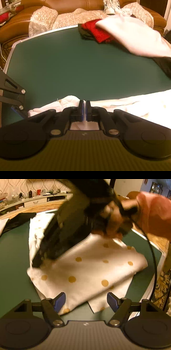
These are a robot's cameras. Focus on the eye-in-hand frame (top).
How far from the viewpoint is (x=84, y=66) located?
0.922 ft

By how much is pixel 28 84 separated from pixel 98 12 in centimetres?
121.3

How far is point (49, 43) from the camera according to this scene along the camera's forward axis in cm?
36.1

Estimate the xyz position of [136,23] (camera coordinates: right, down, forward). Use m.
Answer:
(0.217, -0.263, 0.316)

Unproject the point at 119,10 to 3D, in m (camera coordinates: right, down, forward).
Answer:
(0.419, -0.926, 0.906)

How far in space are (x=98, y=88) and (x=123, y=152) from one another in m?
0.200

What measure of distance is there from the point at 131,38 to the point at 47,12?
878mm

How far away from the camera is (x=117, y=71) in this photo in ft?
0.885

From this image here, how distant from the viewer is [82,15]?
86.1cm

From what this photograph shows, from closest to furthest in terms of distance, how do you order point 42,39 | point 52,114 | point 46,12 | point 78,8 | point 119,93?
point 52,114 < point 119,93 < point 42,39 < point 46,12 < point 78,8

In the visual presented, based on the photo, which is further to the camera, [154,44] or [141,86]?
[154,44]

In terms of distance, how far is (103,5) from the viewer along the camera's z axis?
39.91 inches

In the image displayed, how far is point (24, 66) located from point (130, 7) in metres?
1.425

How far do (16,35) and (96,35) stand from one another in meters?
0.755

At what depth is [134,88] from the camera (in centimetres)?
23.7

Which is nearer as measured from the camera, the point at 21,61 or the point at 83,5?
the point at 21,61

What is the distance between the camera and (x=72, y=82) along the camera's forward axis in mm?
248

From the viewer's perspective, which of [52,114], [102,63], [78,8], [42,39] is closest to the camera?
[52,114]

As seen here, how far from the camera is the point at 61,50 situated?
32.7cm

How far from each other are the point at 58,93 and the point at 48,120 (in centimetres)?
16.1

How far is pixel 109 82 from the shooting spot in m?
0.248

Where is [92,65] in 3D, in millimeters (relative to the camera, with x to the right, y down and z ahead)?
(21, -58, 282)

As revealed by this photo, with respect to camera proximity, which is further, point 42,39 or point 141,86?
point 42,39
